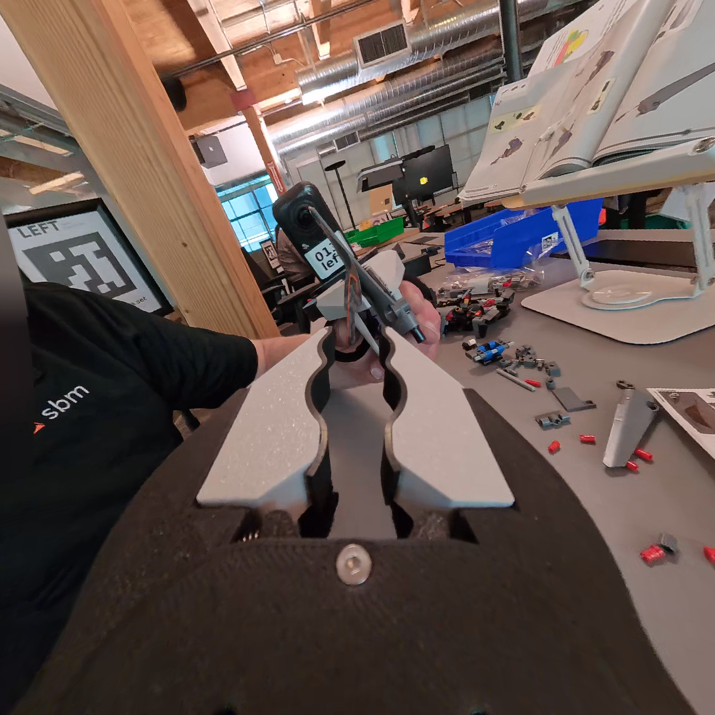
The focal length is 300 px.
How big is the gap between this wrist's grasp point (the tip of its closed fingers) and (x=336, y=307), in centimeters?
3.0

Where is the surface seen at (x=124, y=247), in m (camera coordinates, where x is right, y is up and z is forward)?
(-0.606, 0.288, 0.782)

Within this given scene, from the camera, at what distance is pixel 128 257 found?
790 mm

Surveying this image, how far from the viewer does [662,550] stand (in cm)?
16.8

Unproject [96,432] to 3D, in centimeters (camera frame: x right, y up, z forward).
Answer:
(-24.4, -7.0, 28.0)

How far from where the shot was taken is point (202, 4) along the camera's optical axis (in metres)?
2.695

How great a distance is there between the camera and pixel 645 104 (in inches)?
11.60

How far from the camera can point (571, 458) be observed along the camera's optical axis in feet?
0.781

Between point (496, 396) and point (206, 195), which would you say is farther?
point (206, 195)

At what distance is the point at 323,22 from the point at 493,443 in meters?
5.455

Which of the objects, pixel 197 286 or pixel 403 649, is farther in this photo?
pixel 197 286

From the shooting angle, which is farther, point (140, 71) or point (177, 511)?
point (140, 71)

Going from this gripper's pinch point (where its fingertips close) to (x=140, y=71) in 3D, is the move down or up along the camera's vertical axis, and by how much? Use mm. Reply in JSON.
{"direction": "up", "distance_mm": 573}

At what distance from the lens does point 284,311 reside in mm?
1661

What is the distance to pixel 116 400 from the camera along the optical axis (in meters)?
0.308

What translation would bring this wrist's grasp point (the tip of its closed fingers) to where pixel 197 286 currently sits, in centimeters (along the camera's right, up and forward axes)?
(-40.8, 16.7, 61.3)

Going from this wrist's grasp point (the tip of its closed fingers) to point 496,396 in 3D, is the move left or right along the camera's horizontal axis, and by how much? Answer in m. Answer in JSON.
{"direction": "right", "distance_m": 0.153}

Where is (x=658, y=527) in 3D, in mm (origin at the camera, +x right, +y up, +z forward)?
(182, -103, 181)

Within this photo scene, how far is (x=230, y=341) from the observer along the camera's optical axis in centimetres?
44.2

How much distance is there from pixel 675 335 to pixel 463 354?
0.218 m

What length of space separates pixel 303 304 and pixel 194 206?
20.99 inches

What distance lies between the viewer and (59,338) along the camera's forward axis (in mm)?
296

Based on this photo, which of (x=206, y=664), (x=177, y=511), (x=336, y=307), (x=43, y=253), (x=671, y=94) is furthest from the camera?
(x=43, y=253)

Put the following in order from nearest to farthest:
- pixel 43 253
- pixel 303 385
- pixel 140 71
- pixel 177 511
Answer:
pixel 177 511
pixel 303 385
pixel 140 71
pixel 43 253

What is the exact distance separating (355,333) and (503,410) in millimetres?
194

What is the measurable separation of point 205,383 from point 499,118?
2.121 feet

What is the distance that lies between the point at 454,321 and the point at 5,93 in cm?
328.2
